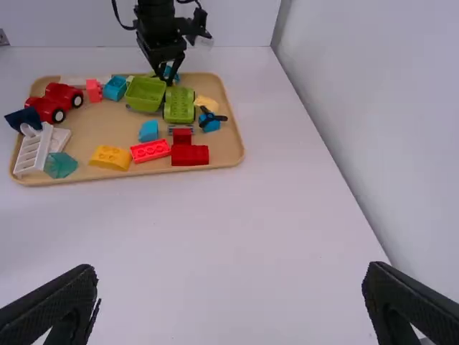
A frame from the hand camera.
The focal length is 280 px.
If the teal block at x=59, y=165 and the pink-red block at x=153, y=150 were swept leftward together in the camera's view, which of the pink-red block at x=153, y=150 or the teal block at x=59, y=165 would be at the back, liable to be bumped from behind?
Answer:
the pink-red block
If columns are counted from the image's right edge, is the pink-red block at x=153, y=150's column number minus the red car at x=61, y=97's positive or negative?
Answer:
negative
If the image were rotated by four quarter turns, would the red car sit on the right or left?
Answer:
left
